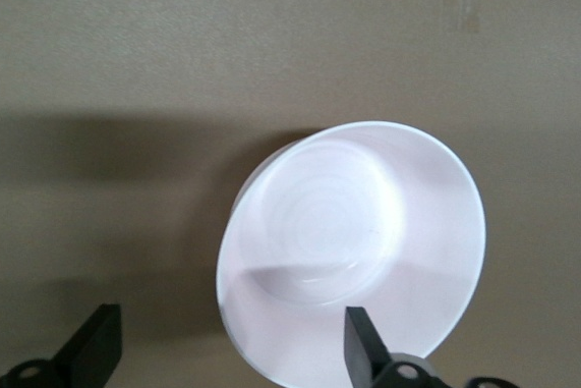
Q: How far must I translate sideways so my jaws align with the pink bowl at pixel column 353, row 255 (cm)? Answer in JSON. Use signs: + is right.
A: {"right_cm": 6}
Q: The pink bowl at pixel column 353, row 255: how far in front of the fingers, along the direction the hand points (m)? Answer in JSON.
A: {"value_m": 0.05}
